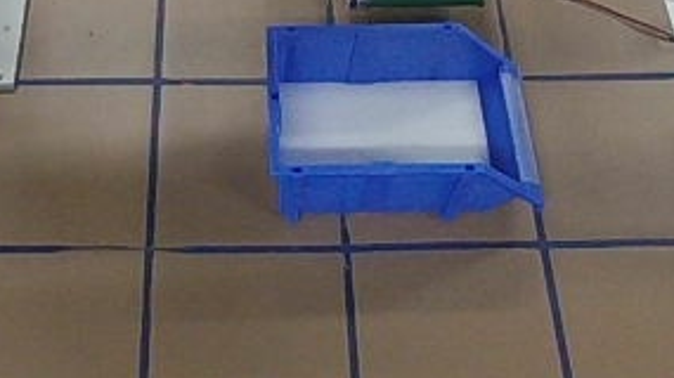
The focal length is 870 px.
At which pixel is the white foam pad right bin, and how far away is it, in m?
(318, 121), 1.113 m
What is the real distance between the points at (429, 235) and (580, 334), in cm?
20.2
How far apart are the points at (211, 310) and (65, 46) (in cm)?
43.4
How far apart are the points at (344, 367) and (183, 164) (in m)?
0.32
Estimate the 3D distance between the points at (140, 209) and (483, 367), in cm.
44.5
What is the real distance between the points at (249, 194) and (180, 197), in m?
0.09
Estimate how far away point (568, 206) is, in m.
1.08
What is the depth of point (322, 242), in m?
1.06
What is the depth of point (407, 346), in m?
1.00
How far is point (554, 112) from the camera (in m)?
1.15
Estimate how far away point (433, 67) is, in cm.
112.0
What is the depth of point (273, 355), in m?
1.00
